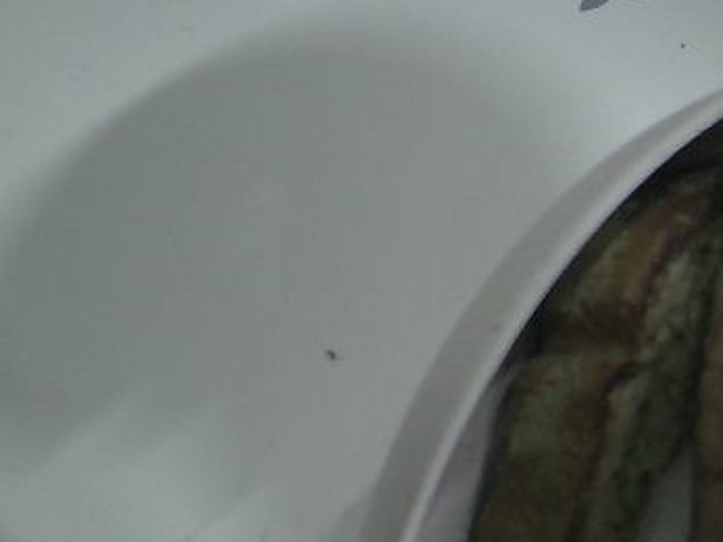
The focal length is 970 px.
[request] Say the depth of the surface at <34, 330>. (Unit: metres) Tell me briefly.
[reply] 0.163 m or so.
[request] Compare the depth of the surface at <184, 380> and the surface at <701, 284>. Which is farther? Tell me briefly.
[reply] The surface at <184, 380> is further.
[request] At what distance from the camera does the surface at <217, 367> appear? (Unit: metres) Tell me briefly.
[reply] 0.185 m or so.
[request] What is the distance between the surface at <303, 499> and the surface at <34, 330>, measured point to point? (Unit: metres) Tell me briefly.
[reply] Approximately 0.068 m.
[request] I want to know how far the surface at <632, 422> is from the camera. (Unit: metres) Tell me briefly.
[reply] It's roughly 0.140 m from the lens.
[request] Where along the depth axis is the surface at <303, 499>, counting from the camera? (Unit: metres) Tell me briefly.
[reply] Roughly 0.200 m from the viewpoint.
